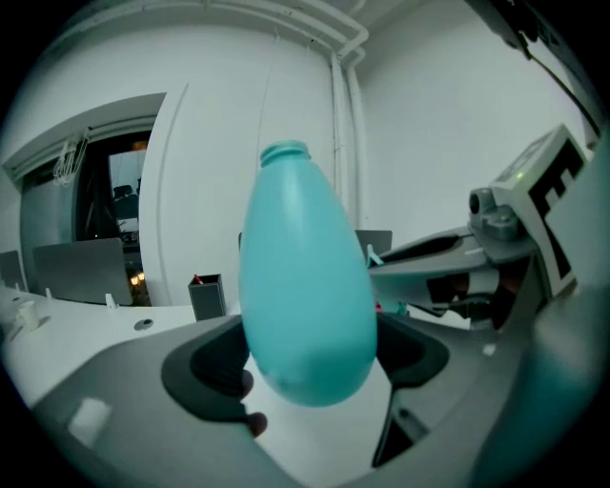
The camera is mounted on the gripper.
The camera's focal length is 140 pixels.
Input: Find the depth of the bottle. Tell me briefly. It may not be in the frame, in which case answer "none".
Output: It's roughly 4.6 centimetres from the lens.
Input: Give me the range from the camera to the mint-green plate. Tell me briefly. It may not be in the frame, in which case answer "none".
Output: none
